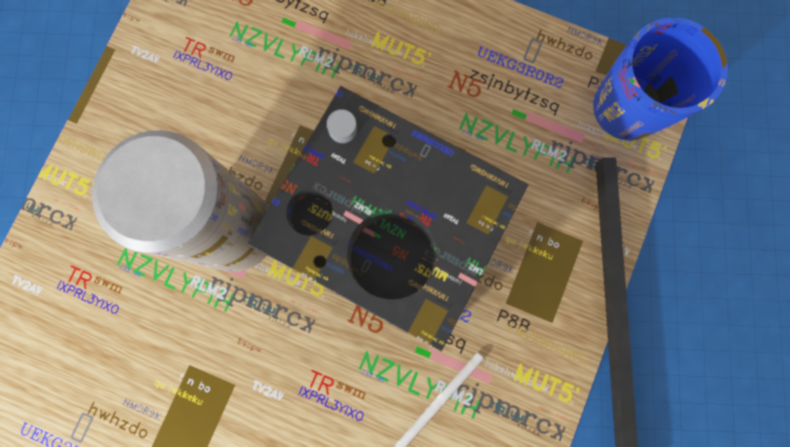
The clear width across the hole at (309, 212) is 24 millimeters.
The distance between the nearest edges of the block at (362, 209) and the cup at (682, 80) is 83 millimeters.
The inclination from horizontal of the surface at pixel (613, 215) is 0 degrees.
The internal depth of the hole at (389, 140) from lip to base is 8 millimeters.
